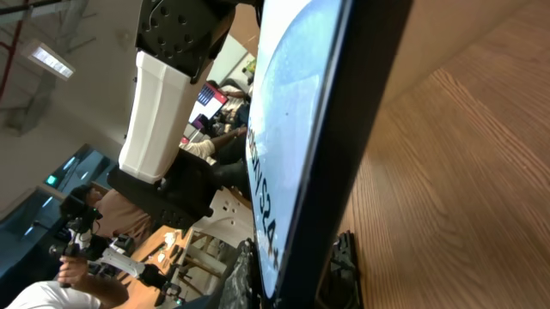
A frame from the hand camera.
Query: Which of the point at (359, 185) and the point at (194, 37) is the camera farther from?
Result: the point at (359, 185)
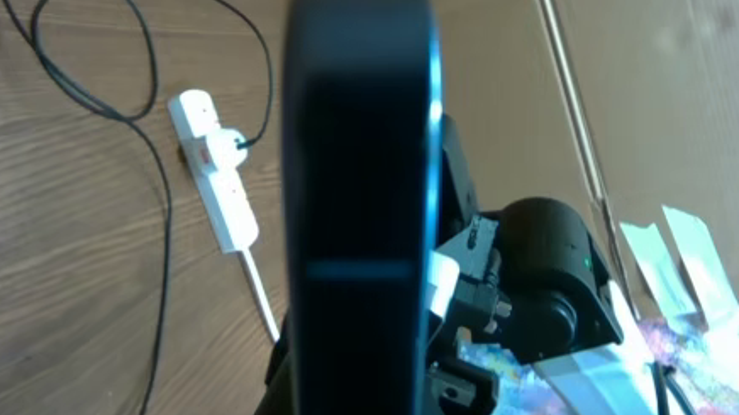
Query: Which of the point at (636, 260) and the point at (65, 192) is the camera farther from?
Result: the point at (636, 260)
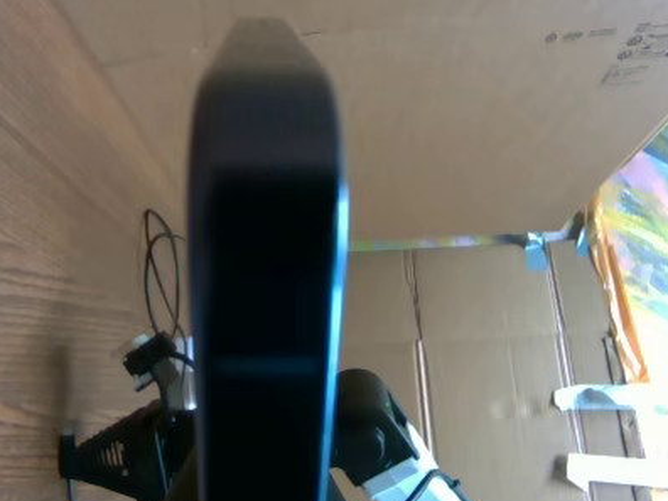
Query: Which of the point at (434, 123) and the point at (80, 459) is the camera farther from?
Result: the point at (434, 123)
